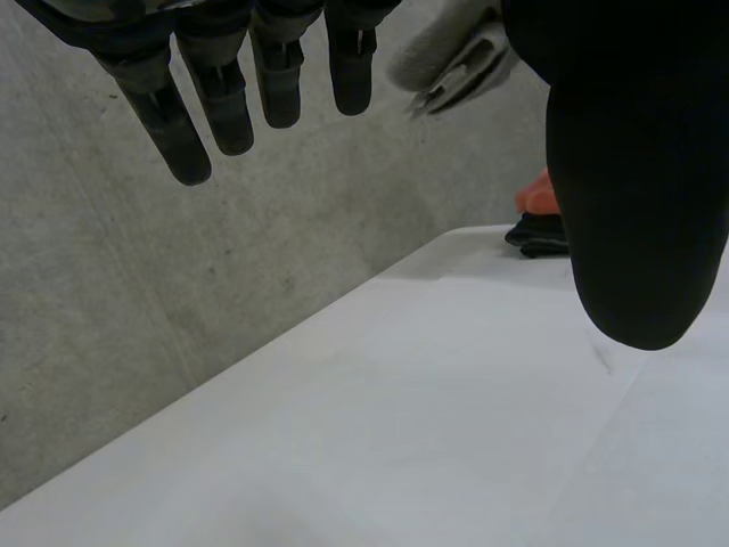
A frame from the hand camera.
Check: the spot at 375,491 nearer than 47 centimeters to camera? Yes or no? Yes
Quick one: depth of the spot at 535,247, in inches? Around 26.9 inches
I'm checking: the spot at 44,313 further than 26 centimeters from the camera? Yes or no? Yes
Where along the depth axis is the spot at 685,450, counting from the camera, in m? Around 0.303 meters
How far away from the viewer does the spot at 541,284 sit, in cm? Around 60.9 centimeters
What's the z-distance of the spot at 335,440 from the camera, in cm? Around 44.0 centimeters
